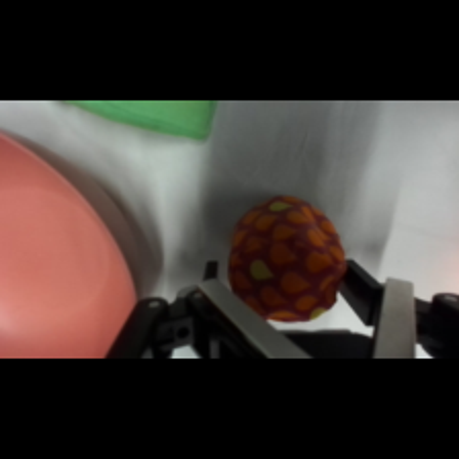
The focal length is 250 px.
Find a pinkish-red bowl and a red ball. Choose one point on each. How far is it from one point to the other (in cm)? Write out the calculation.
Pinkish-red bowl: pixel (56, 267), depth ≈ 17.2 cm
Red ball: pixel (287, 257), depth ≈ 12.1 cm
Gap across the image ≈ 14.9 cm
Depth gap = 17.2 - 12.1 = 5.1 cm
Straight-line distance = sqrt(gap across the image^2 + depth gap^2) = sqrt(14.9^2 + 5.1^2) = 15.7 cm
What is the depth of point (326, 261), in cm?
12.2
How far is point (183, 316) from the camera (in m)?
0.102
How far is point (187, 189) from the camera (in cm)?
15.9
